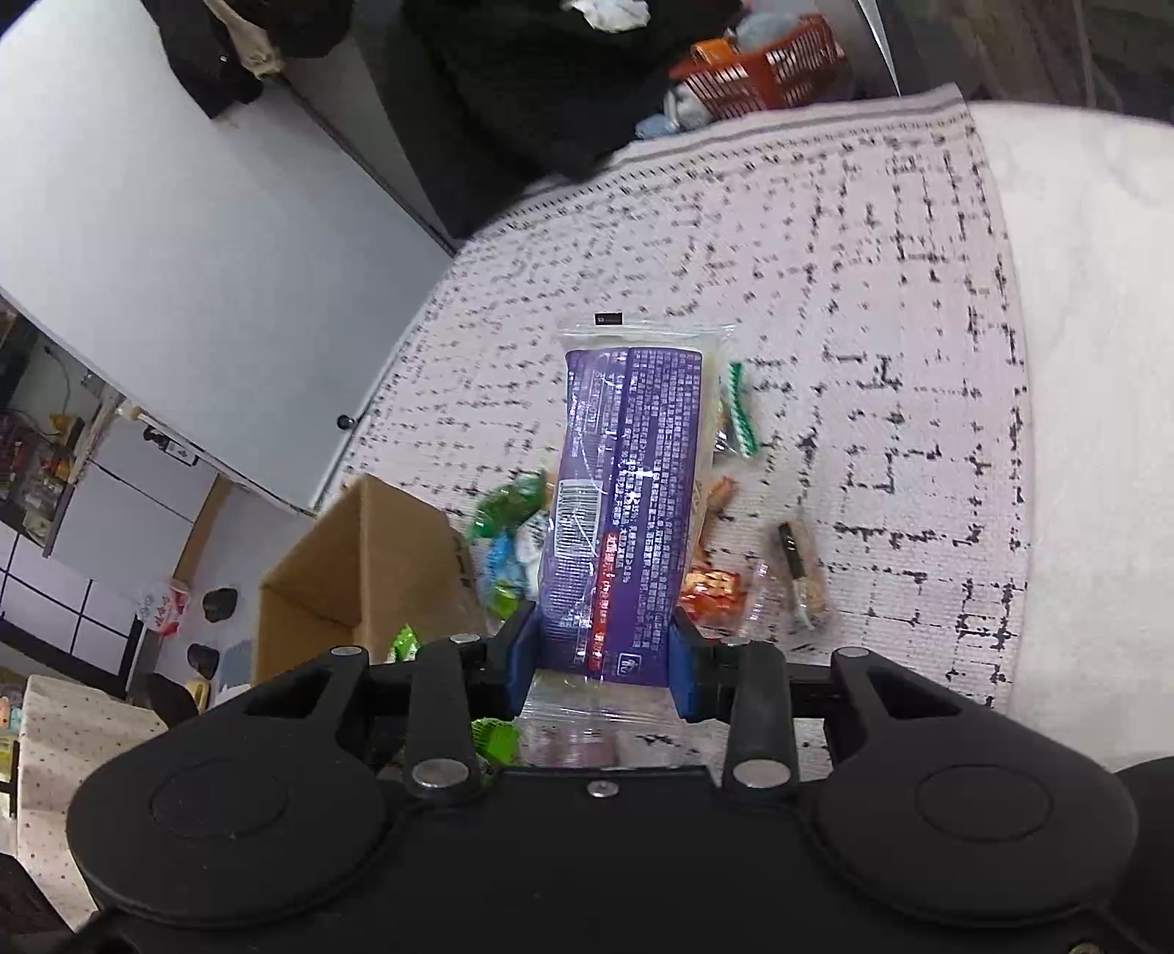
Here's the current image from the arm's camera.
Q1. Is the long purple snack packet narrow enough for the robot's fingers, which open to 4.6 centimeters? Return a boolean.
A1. true

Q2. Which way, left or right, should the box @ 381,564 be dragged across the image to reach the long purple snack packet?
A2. right

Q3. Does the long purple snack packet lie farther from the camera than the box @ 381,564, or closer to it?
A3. closer

